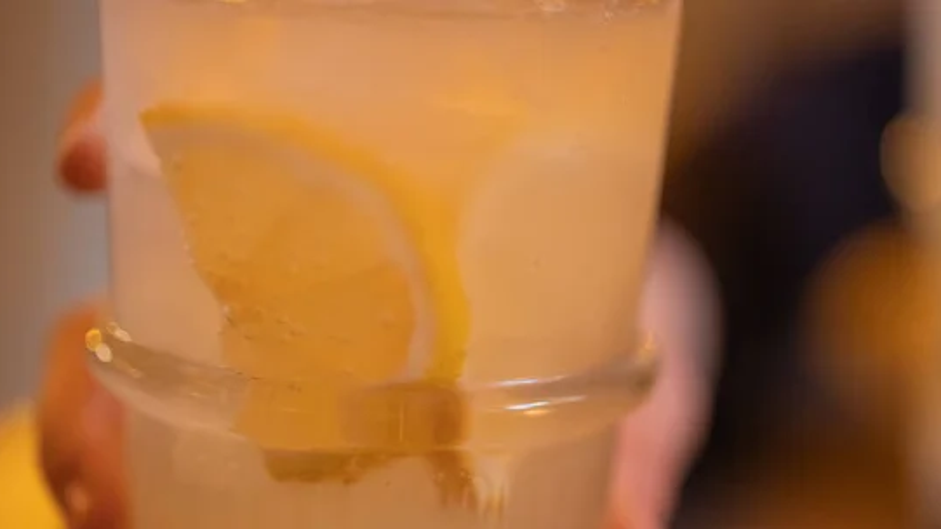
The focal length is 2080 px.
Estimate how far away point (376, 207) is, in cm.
26.4
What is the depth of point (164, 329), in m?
0.279
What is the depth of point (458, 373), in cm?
27.1
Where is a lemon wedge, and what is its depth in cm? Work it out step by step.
Position in the image: (312, 265)
Opposite edges: (197, 105), (440, 428)
Size in pixels = √((440 - 197)² + (428 - 105)²) = 404 px
True size ≈ 5.2 cm
Depth = focal length · true size / size in pixels = 2080 · 5.2 / 404 = 26.8 cm
